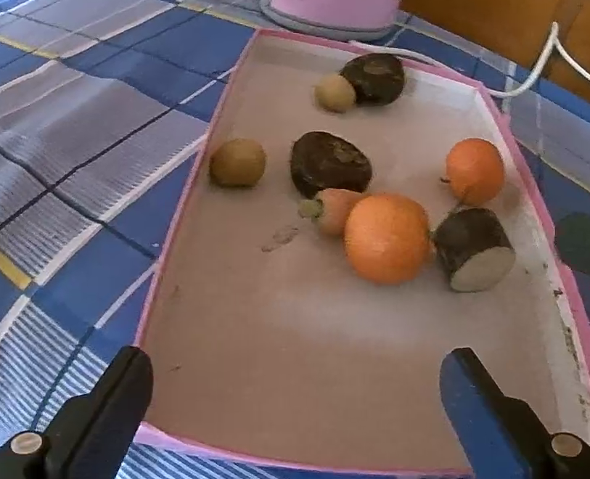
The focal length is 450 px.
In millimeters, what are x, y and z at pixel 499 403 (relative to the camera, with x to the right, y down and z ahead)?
(44, 35, 84)

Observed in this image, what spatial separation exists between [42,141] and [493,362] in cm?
27.5

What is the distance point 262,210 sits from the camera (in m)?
0.23

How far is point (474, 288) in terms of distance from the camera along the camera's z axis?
21.0 cm

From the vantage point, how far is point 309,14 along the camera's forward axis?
1.254ft

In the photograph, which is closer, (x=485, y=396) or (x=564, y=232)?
(x=485, y=396)

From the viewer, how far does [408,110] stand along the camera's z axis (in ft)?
1.05

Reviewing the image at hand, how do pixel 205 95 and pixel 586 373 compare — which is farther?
pixel 205 95

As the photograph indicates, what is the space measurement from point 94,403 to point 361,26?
0.41m

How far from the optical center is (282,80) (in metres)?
0.32

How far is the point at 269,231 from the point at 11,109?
204 mm

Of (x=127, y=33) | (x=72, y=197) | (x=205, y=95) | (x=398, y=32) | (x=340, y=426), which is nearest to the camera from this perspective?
(x=340, y=426)

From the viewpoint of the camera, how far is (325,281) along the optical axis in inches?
8.01

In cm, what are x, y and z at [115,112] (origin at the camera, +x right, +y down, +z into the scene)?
(-11.7, -8.3, 26.6)

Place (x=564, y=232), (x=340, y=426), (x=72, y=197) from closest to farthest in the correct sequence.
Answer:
(x=564, y=232)
(x=340, y=426)
(x=72, y=197)

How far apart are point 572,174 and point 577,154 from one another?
5.0 centimetres

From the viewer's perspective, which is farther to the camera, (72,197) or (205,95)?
(205,95)

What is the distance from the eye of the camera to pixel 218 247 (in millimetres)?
205

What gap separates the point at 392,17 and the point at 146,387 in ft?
1.40

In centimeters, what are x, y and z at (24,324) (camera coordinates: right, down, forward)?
(-11.4, 3.7, 16.1)

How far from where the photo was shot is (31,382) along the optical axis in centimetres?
15.1

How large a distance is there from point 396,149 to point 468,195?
2.40 inches

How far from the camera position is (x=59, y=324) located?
0.539ft
